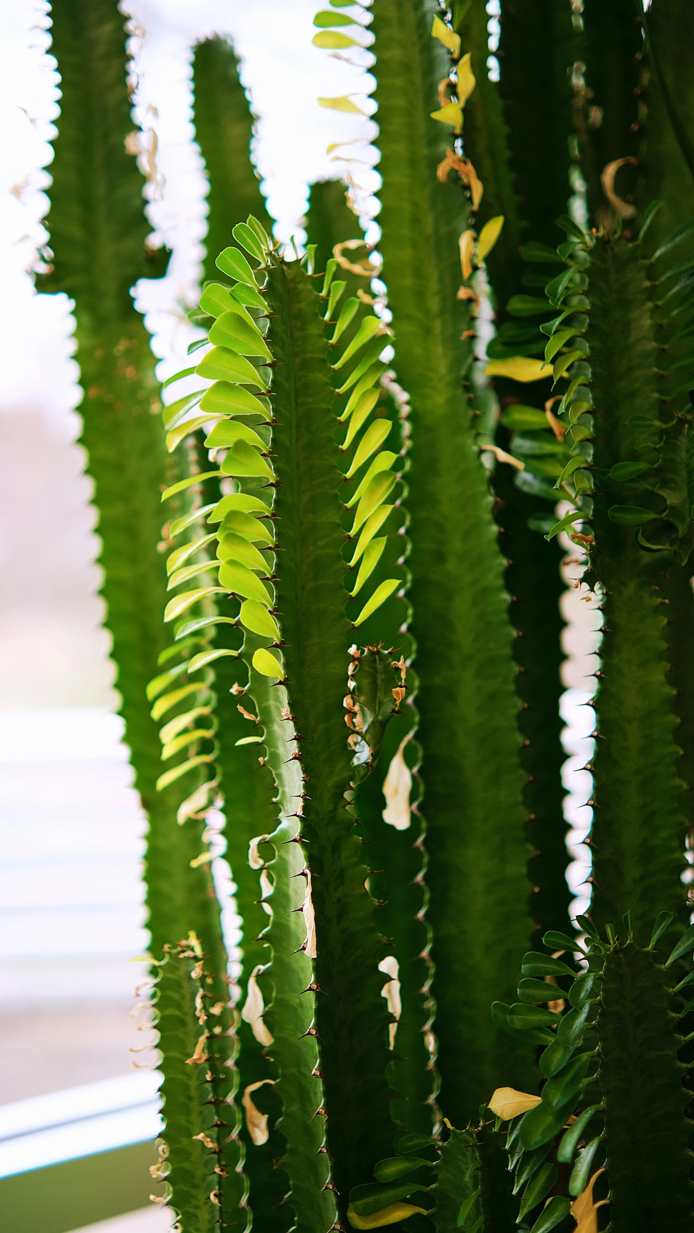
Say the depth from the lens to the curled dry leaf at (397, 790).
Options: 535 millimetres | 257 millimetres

535 millimetres

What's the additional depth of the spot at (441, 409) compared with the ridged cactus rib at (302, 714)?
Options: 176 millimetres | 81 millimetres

81 millimetres

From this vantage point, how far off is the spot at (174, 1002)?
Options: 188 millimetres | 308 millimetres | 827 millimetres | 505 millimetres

505 millimetres

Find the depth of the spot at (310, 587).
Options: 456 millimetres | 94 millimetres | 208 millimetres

456 millimetres

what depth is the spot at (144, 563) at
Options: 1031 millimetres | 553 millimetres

553 millimetres

